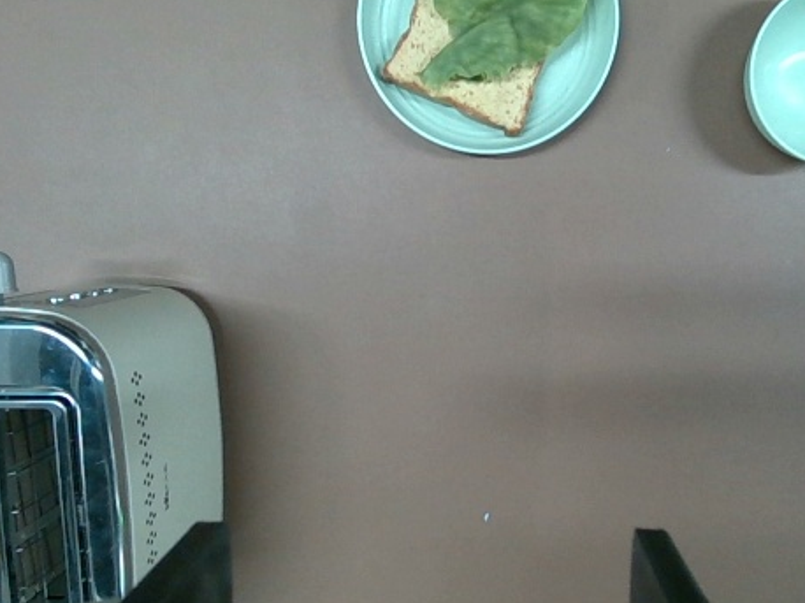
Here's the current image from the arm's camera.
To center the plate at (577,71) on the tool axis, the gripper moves 9.0 cm right and 21.4 cm up.
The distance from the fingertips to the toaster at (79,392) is 31.4 cm.
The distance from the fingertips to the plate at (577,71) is 45.0 cm.
